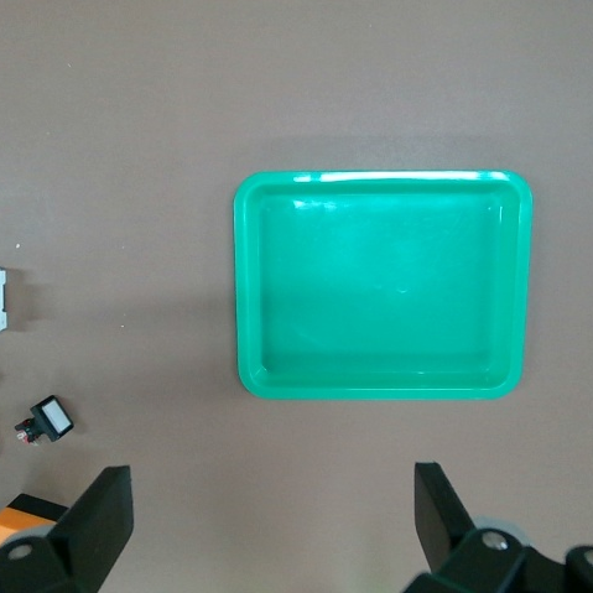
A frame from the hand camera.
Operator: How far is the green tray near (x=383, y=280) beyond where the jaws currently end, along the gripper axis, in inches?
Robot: 16.1 inches
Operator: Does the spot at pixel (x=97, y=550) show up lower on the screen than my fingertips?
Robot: yes
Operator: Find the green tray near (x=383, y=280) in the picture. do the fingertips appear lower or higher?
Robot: lower
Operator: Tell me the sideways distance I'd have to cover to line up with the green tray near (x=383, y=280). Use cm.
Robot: right 10.7 centimetres
